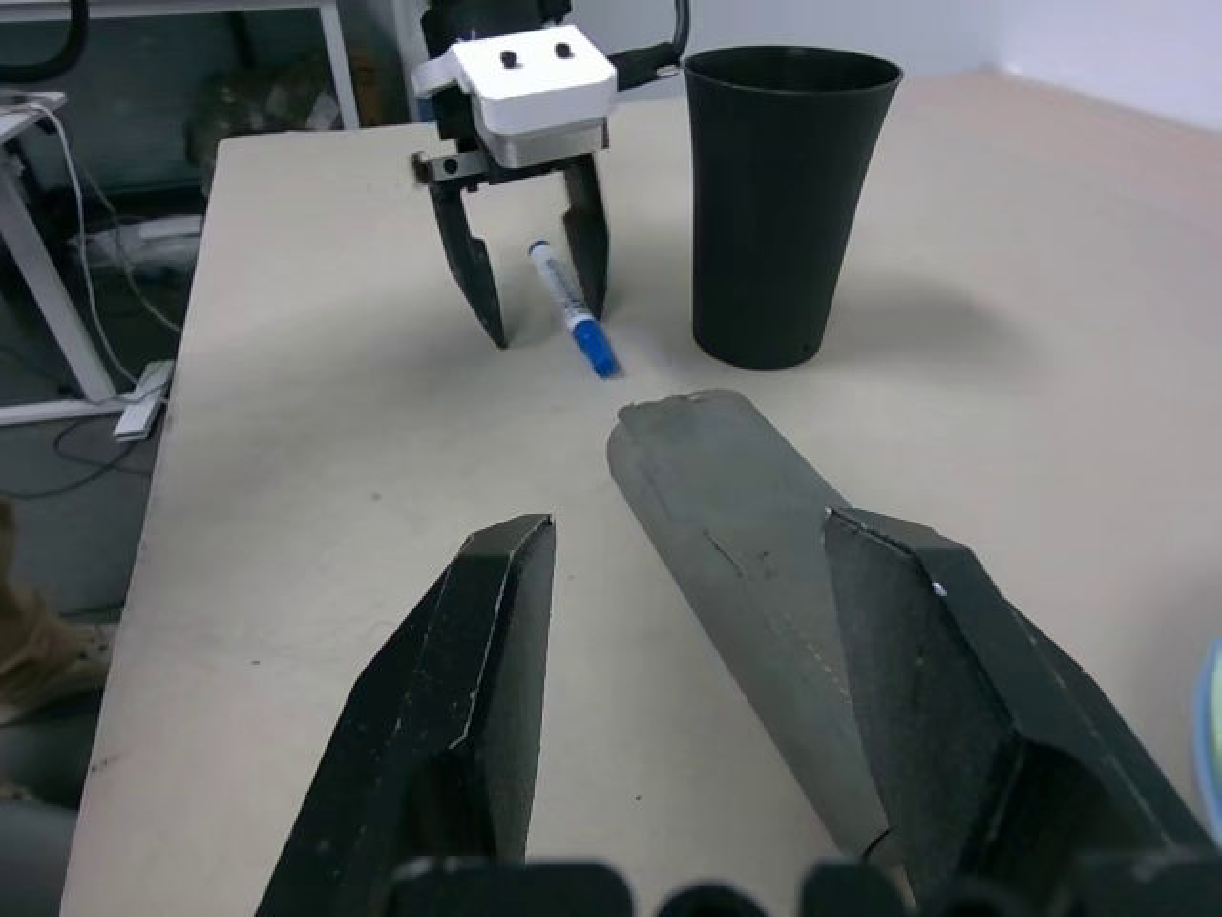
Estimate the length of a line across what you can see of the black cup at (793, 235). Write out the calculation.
True size: about 13.1 cm
Edge pixels: (793, 48), (793, 363)
Apparent size = 363 - 48 = 315 px
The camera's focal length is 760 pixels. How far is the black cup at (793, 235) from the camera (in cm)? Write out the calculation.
Distance = focal length * true size / apparent size = 760 * 13.1 / 315 = 31.6 cm
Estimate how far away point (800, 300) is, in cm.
30.2
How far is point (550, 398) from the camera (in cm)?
31.1
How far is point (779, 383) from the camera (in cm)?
31.4
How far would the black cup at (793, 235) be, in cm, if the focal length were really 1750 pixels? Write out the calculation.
Distance = focal length * true size / apparent size = 1750 * 13.1 / 315 = 72.8 cm
